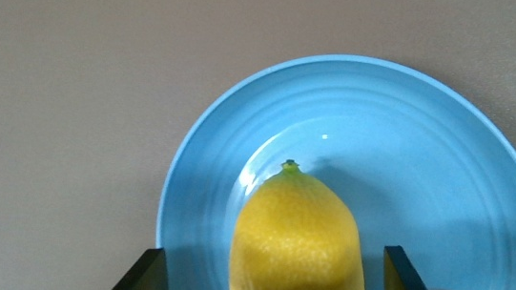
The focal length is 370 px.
Ignoring sideways offset, the blue plate at (x=430, y=180) is ahead of the fingertips along the approach axis by 1.5 centimetres.
The left/right displacement of the small oval bright yellow lemon at (x=297, y=276) relative to the tool tip is 0.9 centimetres right.
Measured sideways from the fingers, the position of the blue plate at (x=430, y=180) is 7.3 centimetres right.
